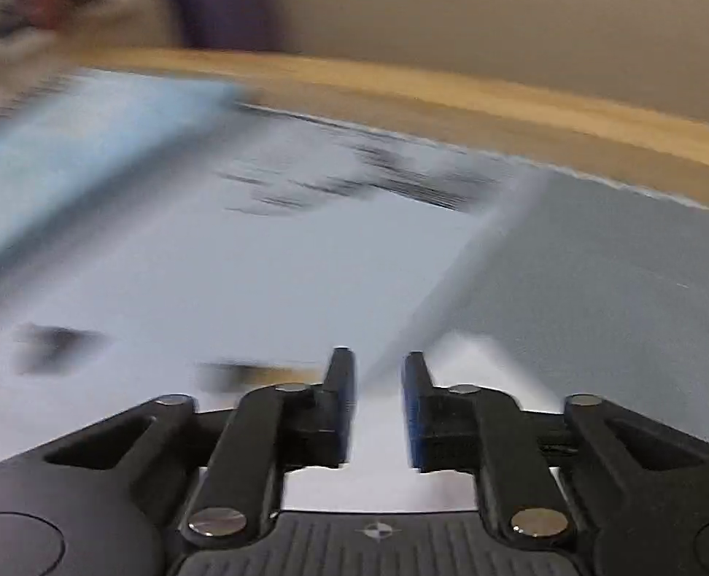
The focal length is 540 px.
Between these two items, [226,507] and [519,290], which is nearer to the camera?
[226,507]

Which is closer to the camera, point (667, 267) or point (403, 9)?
point (667, 267)

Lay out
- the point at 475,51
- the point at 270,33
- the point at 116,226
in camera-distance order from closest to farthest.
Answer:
the point at 116,226 → the point at 475,51 → the point at 270,33

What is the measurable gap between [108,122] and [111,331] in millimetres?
380

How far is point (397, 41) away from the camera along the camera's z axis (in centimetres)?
92.5

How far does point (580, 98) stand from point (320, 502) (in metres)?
0.392

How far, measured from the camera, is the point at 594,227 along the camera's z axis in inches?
14.02

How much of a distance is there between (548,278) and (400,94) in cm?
25.9

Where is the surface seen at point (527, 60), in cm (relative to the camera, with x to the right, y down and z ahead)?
(27.9, -36.7, 80.3)

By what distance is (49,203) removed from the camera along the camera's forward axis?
20.25 inches

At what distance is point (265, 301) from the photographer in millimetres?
356

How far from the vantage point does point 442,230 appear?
1.255ft

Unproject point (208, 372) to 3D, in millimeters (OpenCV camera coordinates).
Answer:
(-86, 51, 315)

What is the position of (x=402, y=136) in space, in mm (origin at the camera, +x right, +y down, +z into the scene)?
(45, -143, 504)

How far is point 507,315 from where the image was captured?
12.22 inches

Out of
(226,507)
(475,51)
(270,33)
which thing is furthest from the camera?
(270,33)

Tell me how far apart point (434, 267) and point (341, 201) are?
0.116 metres

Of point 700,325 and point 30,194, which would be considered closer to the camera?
point 700,325

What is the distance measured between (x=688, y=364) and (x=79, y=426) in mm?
348

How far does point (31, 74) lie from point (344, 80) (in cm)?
88.1

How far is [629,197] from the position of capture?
1.219ft

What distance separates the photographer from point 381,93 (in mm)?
515

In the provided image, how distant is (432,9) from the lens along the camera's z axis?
0.846 metres
